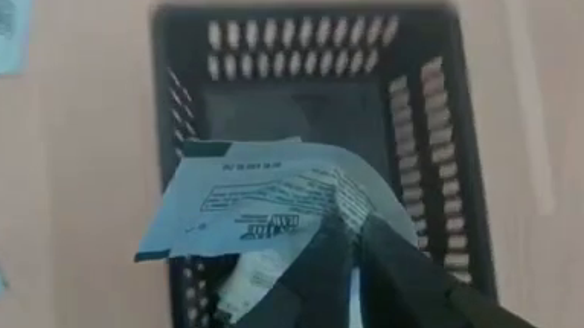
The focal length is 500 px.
**What's the 3D distance pixel <99, 17> to pixel <226, 151>?
[a] 0.14 m
[b] 0.08 m**
[a] 0.14 m

**does pixel <41, 3> sit further than 0.3 m away from the lens
[a] No
[b] Yes**
[a] No

**What's the z-distance of pixel <99, 17> from the camera?
[a] 0.22 m
[b] 0.10 m
[c] 0.15 m**
[a] 0.22 m

